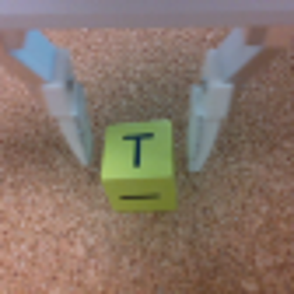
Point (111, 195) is 2 cm above the table.
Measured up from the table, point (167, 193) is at 2 cm.
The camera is 18 cm above the table.
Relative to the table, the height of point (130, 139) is 3 cm.
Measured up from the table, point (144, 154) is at 3 cm.
